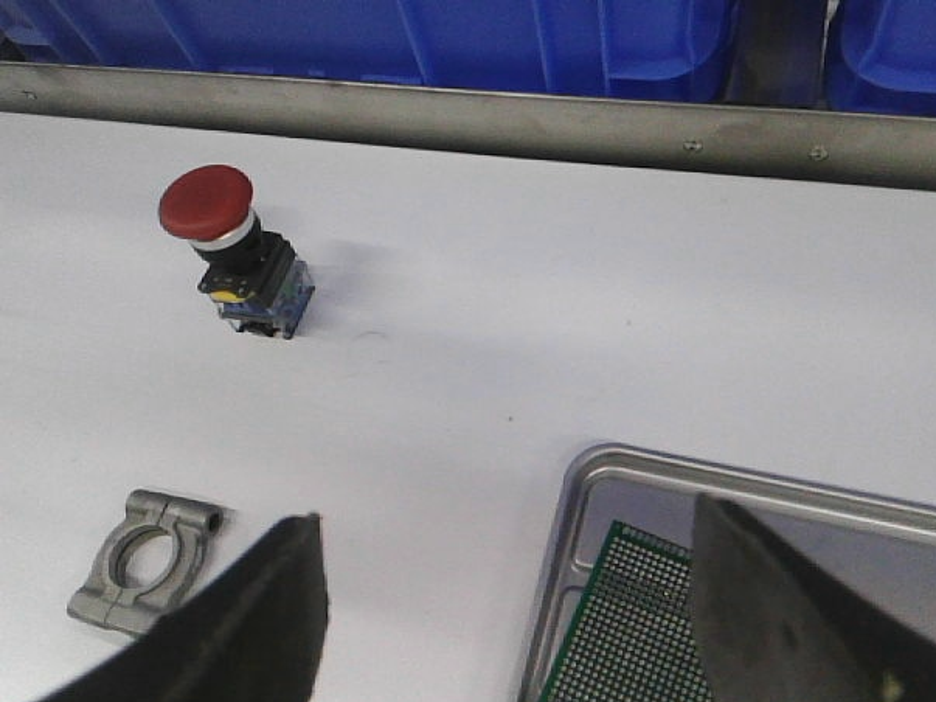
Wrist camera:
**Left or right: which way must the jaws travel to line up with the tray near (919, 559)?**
right

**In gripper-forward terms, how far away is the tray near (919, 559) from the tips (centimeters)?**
12.2

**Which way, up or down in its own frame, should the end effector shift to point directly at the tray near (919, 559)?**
down

